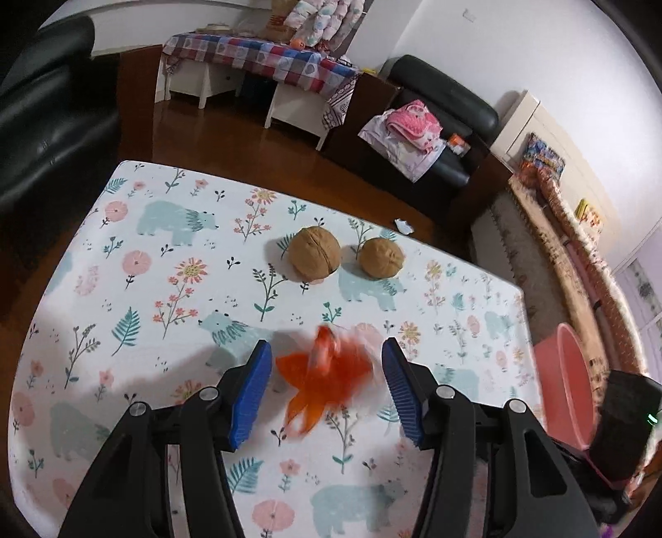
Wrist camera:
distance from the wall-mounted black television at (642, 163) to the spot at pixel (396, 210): Can't see any wall-mounted black television
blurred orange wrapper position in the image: (326, 368)
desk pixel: (136, 265)
